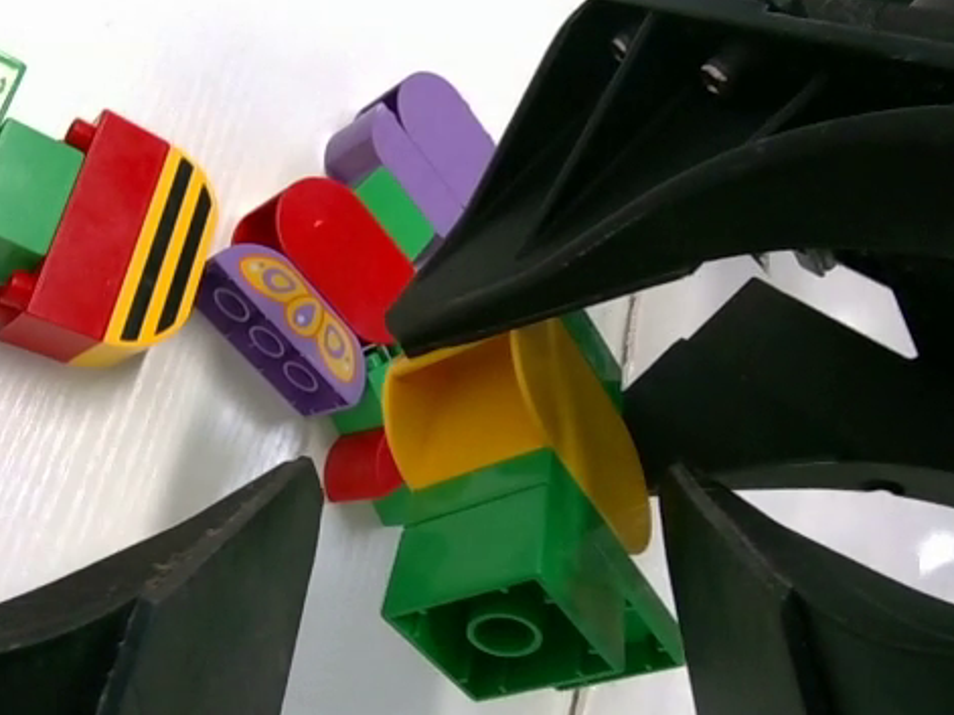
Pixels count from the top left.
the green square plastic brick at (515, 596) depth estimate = 13.7cm
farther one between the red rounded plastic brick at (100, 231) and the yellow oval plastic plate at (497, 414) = The red rounded plastic brick
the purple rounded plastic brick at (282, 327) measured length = 6.2cm
